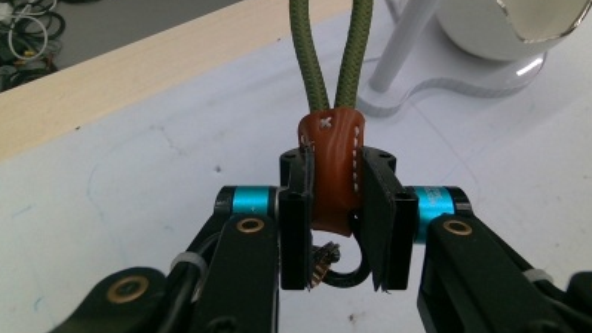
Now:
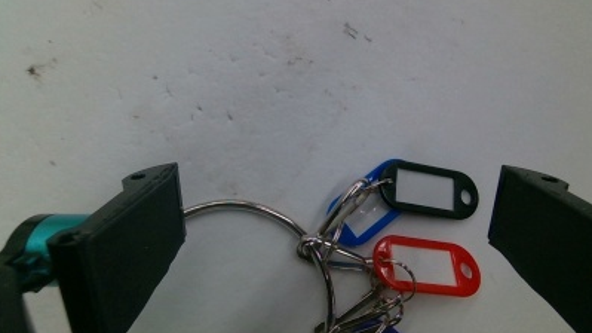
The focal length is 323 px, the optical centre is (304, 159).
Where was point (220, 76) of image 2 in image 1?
out of view
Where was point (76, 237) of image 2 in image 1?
on the gripper
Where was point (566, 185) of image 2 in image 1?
on the gripper
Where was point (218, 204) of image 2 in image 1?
out of view
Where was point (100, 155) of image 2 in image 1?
out of view
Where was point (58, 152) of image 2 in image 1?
out of view
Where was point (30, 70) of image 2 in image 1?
[350, 317]
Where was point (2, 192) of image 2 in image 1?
out of view
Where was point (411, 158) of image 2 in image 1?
out of view
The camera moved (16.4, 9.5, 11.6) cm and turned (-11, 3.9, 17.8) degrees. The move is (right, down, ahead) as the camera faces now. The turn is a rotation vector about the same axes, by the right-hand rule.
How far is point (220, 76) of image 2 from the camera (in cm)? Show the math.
In image 1: out of view, so can't triangulate
Depth ≈ 14.8 cm
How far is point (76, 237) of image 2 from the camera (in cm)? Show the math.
In image 1: it moves with the camera, so can't triangulate
Depth ≈ 5.5 cm
